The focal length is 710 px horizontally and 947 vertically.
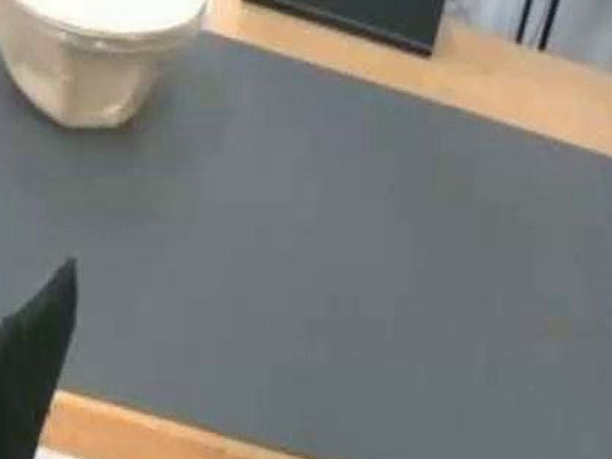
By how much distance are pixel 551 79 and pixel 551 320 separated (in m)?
0.433

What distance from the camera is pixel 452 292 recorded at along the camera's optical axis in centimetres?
40.0

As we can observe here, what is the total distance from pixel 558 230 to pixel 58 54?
33.3cm

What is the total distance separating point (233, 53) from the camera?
0.593 m

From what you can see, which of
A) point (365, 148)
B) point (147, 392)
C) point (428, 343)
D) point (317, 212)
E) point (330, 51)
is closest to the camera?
point (147, 392)

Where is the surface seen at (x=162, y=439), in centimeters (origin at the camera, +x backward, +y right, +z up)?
(-27.8, -5.7, -6.3)

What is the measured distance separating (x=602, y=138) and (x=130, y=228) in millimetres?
476

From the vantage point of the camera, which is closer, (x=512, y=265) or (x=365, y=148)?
(x=512, y=265)

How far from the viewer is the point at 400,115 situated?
583 mm

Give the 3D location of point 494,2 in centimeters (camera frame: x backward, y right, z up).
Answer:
(-319.1, 82.6, 74.1)

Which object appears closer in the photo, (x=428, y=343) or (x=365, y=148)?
(x=428, y=343)

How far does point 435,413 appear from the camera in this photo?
1.053ft

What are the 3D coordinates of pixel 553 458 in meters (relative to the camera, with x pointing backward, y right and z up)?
(-0.318, 0.112, -0.078)

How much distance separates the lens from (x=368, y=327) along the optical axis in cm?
35.7

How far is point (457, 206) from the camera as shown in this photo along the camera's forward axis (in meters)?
0.480

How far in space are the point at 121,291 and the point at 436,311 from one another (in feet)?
0.542

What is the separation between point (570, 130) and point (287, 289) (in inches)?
15.94

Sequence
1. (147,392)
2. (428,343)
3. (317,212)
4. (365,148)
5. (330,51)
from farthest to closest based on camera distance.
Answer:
(330,51)
(365,148)
(317,212)
(428,343)
(147,392)

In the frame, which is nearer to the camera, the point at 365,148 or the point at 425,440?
the point at 425,440

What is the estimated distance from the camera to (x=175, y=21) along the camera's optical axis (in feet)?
1.305

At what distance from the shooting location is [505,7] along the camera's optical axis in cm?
319.4

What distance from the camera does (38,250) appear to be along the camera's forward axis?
1.097 ft

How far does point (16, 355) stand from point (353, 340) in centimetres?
25.2
